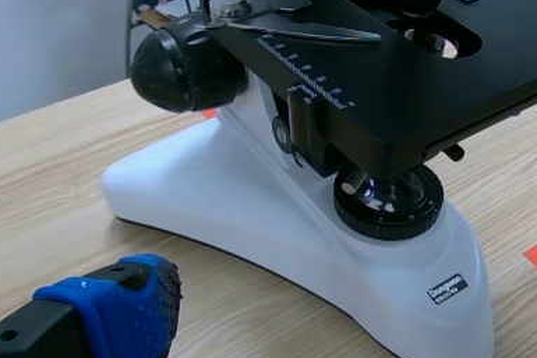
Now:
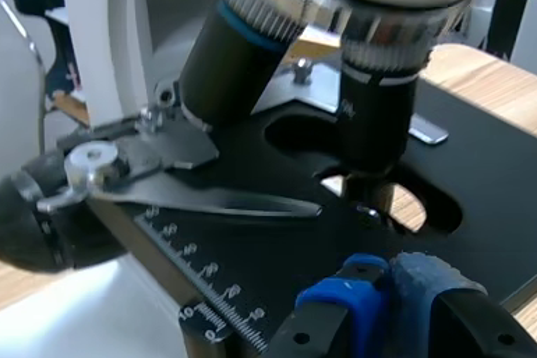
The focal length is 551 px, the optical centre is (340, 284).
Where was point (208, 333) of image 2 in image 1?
[306, 99]
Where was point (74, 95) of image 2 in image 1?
[158, 9]
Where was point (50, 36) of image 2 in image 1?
out of view
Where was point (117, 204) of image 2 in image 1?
[243, 30]
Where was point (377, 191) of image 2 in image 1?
[423, 36]
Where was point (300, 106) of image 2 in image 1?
out of view
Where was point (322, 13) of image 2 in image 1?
out of view
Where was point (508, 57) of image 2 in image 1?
out of view
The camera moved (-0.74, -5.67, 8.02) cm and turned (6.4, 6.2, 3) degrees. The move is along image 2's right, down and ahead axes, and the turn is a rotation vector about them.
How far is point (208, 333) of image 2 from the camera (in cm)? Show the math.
Match in image 1: (306, 99)
Lens distortion: small
Without the rotation = (306, 99) rotated by (-6.4, -6.2, -3) degrees = (239, 167)
Disparity in y = 167 - 333 = -166 px
Pixels from centre = 167 - 284 = -117 px
Depth = (focal length * move down - pixels from centre * move ahead) / disparity = (551 * (-5.67) - (-117) * 8.02) / (-166) = (-3124.17 - (-938.34)) / (-166) = -2185.83 / (-166) = 13.2 cm
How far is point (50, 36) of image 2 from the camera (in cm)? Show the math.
Match in image 1: out of view, so can't triangulate
Depth ≈ 113.3 cm
